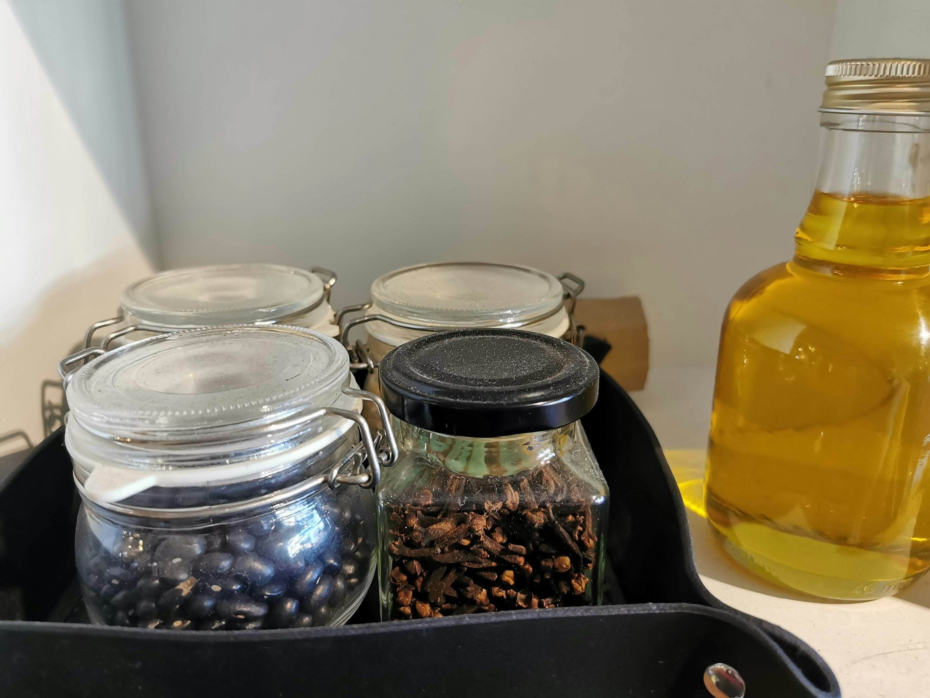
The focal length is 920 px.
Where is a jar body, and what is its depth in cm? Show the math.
Pixel: (229, 564)
Edge pixels: (78, 575), (371, 553)
Span in the image = sqrt((371 - 78)^2 + (575 - 553)^2) = 294 px
True span: about 8.9 cm
Depth = focal length * true span / span in the image = 920 * 8.9 / 294 = 27.9 cm
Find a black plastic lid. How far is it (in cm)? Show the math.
Pixel: (488, 383)
Edge pixels: (380, 381), (596, 383)
Span in the image = sqrt((596 - 380)^2 + (383 - 381)^2) = 216 px
True span: about 6.5 cm
Depth = focal length * true span / span in the image = 920 * 6.5 / 216 = 27.7 cm
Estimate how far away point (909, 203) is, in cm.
29.1
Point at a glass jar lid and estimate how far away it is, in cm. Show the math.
Pixel: (207, 408)
Edge pixels: (65, 436), (350, 381)
Span in the image = sqrt((350 - 65)^2 + (436 - 381)^2) = 290 px
True span: about 8.8 cm
Depth = focal length * true span / span in the image = 920 * 8.8 / 290 = 27.9 cm
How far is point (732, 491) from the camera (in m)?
0.333
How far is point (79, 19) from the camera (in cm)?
37.3
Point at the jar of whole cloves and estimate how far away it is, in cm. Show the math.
Pixel: (489, 477)
Edge pixels: (486, 611), (492, 329)
Span in the image = sqrt((492 - 486)^2 + (611 - 329)^2) = 282 px
True span: about 8.7 cm
Depth = focal length * true span / span in the image = 920 * 8.7 / 282 = 28.4 cm
